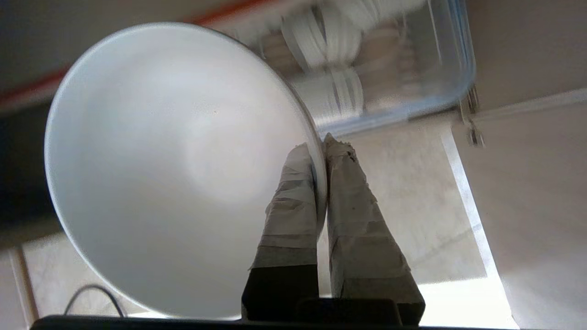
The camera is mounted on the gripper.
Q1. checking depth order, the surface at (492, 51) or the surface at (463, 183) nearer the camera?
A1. the surface at (492, 51)

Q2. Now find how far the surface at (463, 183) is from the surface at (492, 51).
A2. 35.5 cm

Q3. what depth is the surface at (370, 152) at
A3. 66.5 cm

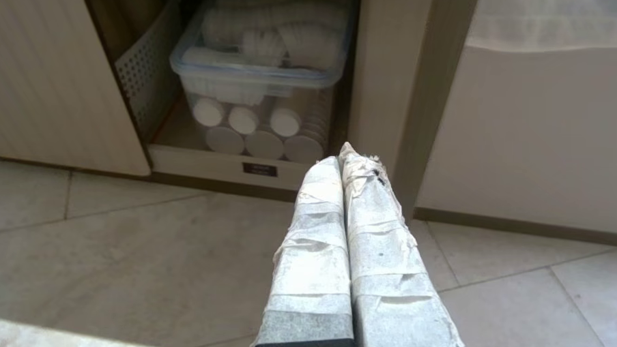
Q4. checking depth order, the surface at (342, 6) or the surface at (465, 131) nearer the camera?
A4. the surface at (465, 131)

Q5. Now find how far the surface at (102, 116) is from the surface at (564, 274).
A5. 92.0 cm

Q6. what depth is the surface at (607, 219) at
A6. 83.8 cm

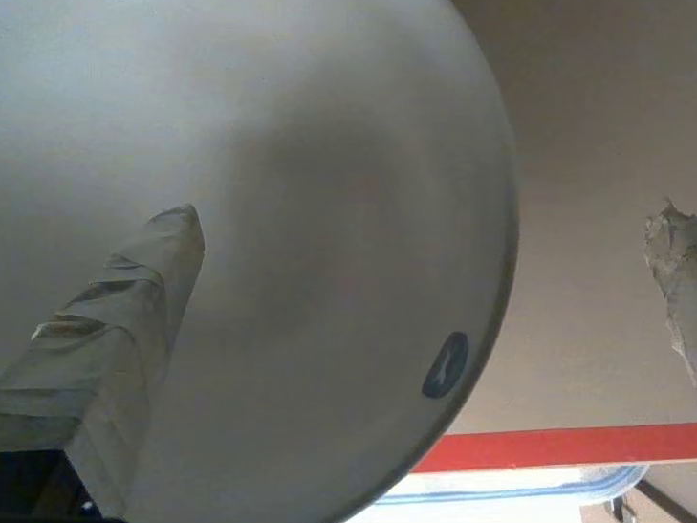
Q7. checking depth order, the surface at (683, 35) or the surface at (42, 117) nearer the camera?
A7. the surface at (42, 117)

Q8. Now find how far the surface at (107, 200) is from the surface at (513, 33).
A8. 11.3 cm

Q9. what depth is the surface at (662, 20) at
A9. 16.3 cm

